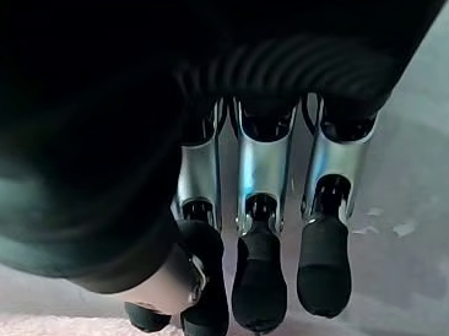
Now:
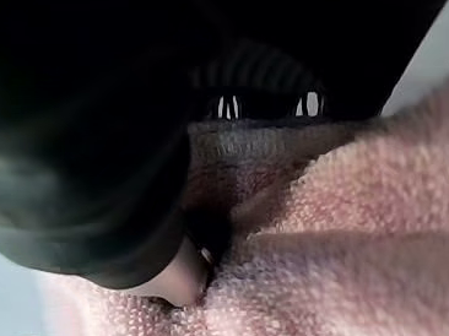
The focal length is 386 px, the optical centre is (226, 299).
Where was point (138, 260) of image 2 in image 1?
on the gripper
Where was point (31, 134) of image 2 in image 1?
on the gripper
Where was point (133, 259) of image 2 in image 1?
on the gripper
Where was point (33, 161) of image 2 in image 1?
on the gripper
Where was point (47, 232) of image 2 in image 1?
on the gripper
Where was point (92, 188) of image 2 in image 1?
on the gripper
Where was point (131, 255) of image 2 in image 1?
on the gripper
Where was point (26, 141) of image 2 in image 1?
on the gripper
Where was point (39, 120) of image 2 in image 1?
on the gripper
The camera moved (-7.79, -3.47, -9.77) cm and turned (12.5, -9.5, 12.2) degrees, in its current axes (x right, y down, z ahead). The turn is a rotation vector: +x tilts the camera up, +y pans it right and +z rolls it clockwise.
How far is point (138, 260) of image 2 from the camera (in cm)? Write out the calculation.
Match in image 1: it moves with the camera, so can't triangulate
Depth ≈ 9.2 cm
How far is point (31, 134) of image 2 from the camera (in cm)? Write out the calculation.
Match in image 1: it moves with the camera, so can't triangulate
Depth ≈ 5.0 cm
